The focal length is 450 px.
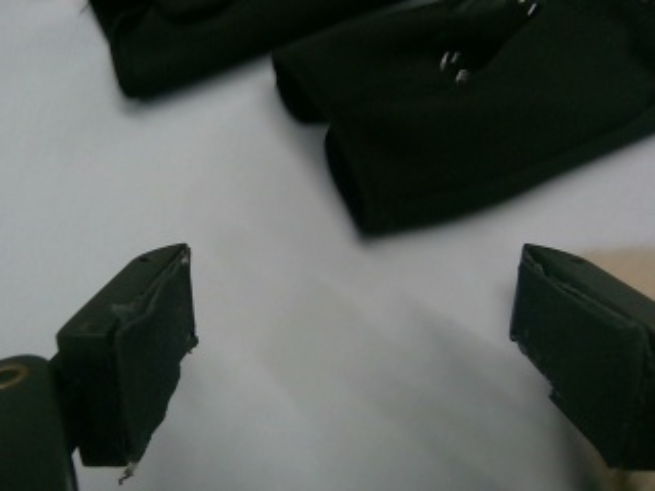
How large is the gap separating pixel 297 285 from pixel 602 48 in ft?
0.466

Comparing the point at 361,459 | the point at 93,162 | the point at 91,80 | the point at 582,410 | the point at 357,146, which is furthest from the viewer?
the point at 91,80

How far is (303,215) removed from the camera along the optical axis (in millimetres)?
148

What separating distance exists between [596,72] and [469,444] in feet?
0.437

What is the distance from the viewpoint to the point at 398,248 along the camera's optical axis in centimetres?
14.2

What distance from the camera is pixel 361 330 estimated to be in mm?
130

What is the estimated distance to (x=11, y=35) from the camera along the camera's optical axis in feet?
0.647

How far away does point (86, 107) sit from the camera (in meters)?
0.173

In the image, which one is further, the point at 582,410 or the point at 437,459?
the point at 437,459

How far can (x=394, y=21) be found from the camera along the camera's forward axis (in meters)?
0.162

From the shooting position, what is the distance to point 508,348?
0.418 ft

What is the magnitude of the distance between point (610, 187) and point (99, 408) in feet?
0.537

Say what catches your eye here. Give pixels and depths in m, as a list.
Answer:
- black cuffs (453, 154): 0.138 m

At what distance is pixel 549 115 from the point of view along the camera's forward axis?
14.5 centimetres

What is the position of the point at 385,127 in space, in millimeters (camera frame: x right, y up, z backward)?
(18, 36, -137)

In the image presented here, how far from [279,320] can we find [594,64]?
14.3 cm

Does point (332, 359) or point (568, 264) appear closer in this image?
point (568, 264)

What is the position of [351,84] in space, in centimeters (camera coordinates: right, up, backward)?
(0.8, 5.5, -15.1)
